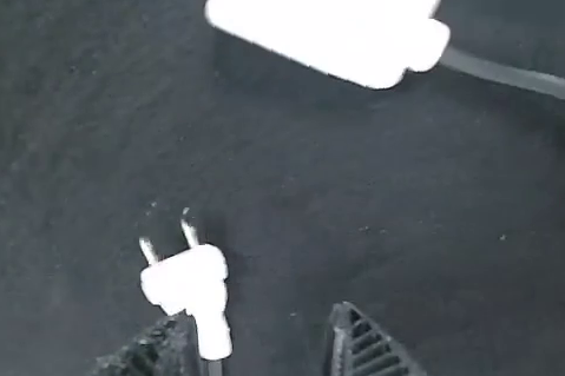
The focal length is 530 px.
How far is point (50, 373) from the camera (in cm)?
18.4
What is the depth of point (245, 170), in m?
0.157
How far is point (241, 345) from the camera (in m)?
0.180
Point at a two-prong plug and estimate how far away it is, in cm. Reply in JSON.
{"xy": [188, 282], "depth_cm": 15.7}
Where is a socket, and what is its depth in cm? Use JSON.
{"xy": [328, 21], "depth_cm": 12.5}
